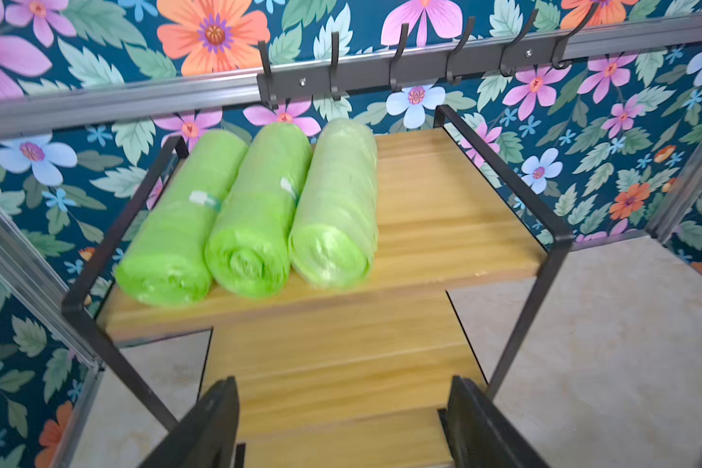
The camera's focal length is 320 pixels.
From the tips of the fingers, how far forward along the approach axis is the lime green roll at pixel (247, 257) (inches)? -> 3.3 in
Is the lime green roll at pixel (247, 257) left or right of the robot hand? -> left
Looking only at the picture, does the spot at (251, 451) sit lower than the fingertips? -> yes
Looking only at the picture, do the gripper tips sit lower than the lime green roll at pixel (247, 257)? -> yes
